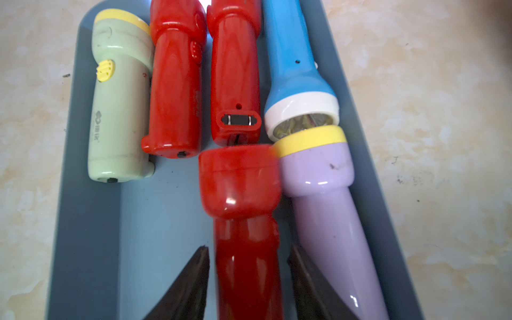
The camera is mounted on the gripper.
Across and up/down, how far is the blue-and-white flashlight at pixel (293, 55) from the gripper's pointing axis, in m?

right by 0.028 m and up by 0.089 m

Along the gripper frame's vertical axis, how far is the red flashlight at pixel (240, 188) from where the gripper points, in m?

up by 0.035 m

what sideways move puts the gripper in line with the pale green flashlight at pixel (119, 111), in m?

left by 0.094 m

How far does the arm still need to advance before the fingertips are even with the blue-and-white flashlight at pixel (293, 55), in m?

0.072 m

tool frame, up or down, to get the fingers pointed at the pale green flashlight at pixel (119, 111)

up

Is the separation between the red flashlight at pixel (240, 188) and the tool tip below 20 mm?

no

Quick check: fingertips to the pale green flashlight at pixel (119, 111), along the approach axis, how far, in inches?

2.5 in

